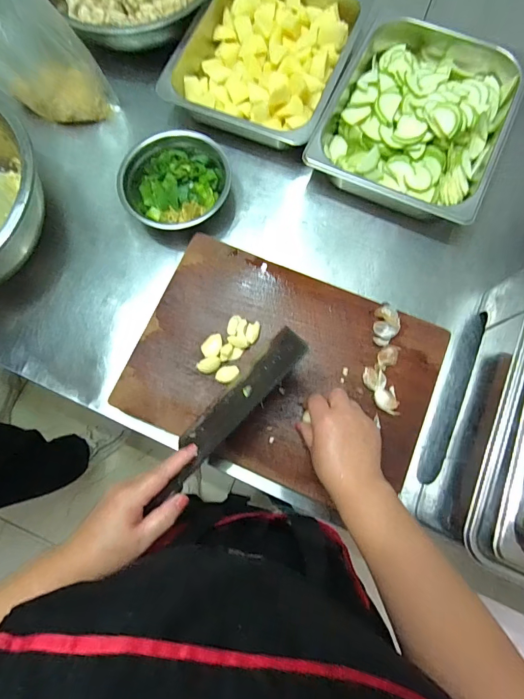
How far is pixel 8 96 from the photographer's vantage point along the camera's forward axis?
0.62 metres

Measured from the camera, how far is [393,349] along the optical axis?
19.82 inches

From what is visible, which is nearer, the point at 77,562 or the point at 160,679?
the point at 160,679

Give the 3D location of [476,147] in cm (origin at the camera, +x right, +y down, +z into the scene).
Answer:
(33.4, -31.6, 57.7)

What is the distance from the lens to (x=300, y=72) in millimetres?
609

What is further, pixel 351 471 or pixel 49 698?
pixel 351 471

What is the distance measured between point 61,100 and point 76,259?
0.27 m

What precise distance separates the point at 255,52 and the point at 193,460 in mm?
666

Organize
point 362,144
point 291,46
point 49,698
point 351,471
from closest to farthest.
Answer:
point 49,698 < point 351,471 < point 362,144 < point 291,46

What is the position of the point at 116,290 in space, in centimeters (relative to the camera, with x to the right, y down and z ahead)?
(-22.3, -9.1, 58.7)

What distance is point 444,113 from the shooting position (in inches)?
20.95

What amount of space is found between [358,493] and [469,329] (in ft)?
1.07

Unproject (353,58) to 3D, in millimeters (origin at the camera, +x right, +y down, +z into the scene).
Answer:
(143, -457, 578)

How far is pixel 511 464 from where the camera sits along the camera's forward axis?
0.38 m

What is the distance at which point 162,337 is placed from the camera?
535 mm

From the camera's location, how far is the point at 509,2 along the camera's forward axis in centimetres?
109.8

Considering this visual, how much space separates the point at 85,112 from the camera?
629mm

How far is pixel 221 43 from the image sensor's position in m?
0.64

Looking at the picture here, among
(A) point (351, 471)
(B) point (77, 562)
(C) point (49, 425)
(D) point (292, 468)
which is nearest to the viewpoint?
(B) point (77, 562)

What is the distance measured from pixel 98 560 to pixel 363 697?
26.0 centimetres

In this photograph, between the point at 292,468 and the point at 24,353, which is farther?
the point at 24,353

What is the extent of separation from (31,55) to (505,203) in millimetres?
754

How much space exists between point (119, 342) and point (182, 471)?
0.823 ft
